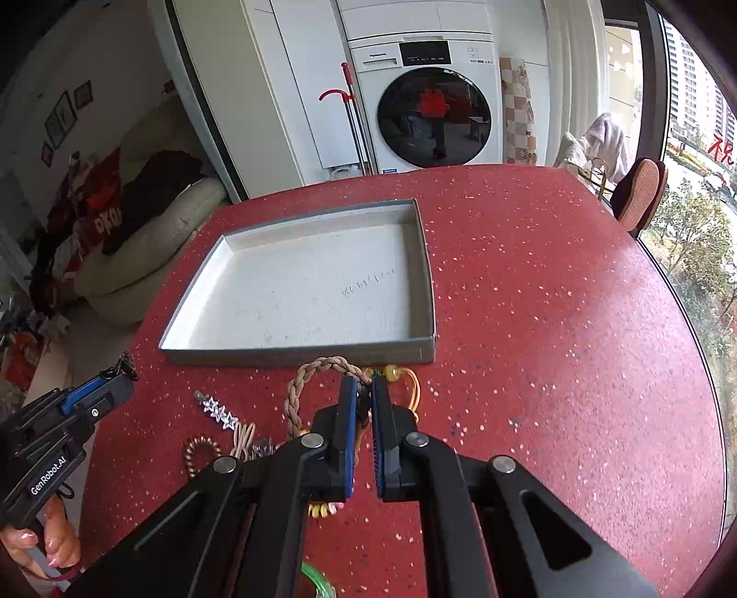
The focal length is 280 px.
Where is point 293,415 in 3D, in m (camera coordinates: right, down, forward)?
(-0.033, 0.049, 0.129)

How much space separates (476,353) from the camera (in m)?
0.223

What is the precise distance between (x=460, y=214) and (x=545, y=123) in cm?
124.1

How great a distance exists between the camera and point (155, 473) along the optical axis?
20.1 centimetres

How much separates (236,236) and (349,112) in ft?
2.547

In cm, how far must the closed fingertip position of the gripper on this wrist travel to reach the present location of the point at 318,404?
10.9

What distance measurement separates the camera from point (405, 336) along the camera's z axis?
246 mm

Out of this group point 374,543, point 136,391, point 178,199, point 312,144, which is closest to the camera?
point 374,543

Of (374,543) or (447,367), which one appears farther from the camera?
(447,367)

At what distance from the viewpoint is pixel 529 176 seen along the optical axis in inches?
15.50

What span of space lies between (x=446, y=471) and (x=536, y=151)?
1.507m

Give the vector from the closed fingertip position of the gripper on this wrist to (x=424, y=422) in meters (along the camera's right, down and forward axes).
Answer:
(0.046, 0.044, 0.069)

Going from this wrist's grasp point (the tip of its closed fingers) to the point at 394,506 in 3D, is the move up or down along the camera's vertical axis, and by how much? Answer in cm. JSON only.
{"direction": "down", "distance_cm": 9.6}

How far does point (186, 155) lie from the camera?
1.041 m

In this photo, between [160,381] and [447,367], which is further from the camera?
[160,381]

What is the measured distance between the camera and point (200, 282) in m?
0.338

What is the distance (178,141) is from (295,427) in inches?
63.47

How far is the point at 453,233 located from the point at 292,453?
322 millimetres

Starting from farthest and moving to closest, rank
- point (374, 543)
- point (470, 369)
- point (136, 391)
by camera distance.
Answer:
point (136, 391) → point (470, 369) → point (374, 543)

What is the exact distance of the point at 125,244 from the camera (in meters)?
0.887

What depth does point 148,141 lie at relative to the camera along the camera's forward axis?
1020 mm

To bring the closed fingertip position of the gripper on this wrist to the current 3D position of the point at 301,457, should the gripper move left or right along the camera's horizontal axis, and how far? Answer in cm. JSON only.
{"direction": "left", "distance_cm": 1.7}

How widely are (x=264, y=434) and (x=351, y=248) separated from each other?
234 millimetres

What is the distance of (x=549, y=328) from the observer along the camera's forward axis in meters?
0.219

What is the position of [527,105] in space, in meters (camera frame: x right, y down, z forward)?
(0.752, -0.942, 0.844)

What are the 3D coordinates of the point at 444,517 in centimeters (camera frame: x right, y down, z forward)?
(1.7, 4.1, 4.4)

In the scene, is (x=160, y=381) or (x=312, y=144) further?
(x=312, y=144)
